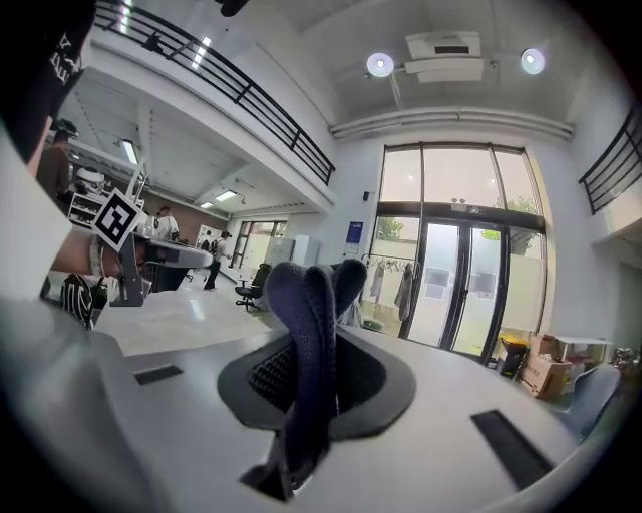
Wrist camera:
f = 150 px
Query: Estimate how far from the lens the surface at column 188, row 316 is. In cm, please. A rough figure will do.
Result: 49 cm
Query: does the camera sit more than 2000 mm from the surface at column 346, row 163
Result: Yes
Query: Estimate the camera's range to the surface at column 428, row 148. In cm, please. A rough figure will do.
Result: 256 cm
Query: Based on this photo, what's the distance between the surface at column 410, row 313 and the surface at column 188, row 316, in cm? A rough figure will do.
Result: 283 cm
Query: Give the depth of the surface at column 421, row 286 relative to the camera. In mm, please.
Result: 2302 mm
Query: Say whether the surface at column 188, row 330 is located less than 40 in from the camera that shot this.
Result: Yes
